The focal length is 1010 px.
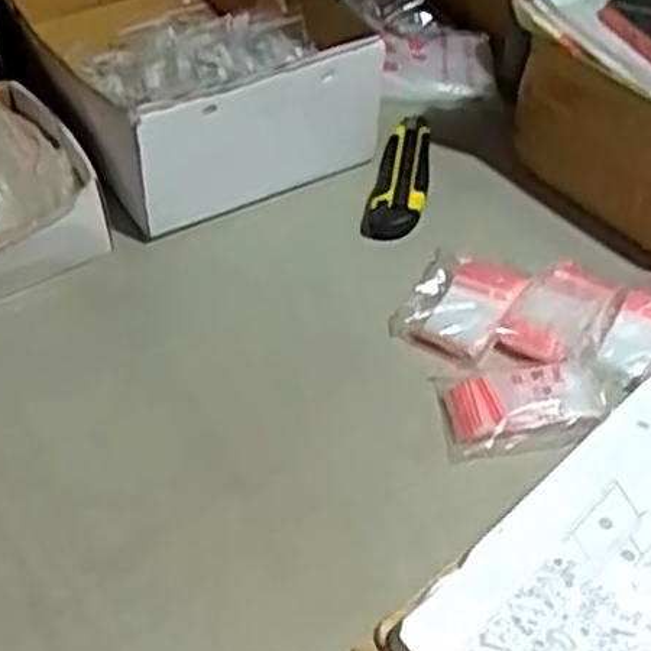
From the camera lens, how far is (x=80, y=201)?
2.172 ft

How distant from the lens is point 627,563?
547 millimetres

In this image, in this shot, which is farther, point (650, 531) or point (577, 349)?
point (577, 349)

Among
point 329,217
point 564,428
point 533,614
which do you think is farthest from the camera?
point 329,217

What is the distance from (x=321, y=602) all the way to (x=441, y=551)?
0.238ft

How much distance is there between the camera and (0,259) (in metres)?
0.66

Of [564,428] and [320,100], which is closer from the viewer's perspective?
[564,428]

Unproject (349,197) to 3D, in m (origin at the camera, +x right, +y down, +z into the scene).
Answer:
(0.017, -0.095, 0.761)

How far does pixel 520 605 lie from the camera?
526 mm

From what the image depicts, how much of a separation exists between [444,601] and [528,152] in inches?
14.79

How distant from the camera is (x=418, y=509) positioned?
1.877 ft

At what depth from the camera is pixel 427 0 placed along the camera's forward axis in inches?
35.49

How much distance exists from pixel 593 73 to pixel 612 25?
0.04 metres

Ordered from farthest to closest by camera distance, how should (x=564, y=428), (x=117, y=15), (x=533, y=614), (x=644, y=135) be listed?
(x=117, y=15) > (x=644, y=135) > (x=564, y=428) > (x=533, y=614)

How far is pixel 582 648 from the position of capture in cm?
51.2

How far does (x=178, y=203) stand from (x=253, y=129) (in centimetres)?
7.5

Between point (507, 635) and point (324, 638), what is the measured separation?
0.307ft

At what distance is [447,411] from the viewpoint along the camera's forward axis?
2.030 feet

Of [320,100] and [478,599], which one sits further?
[320,100]

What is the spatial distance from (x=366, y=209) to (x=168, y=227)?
14.5 cm

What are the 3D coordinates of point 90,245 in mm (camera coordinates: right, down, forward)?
(-165, -56, 703)

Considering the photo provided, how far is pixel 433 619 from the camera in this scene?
20.29 inches

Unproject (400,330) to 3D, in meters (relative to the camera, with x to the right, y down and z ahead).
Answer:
(0.049, 0.004, 0.668)
